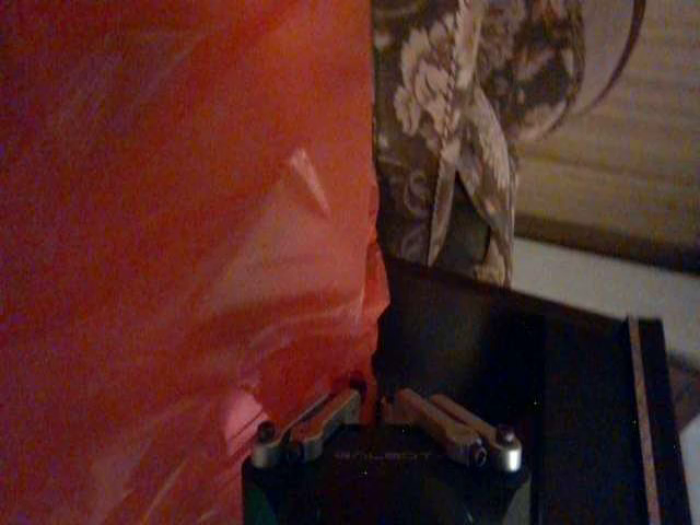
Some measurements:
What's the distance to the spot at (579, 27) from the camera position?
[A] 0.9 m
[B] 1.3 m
[B] 1.3 m
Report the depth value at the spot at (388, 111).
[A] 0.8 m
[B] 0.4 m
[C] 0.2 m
[A] 0.8 m
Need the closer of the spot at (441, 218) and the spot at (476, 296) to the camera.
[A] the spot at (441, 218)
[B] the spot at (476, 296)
[B] the spot at (476, 296)
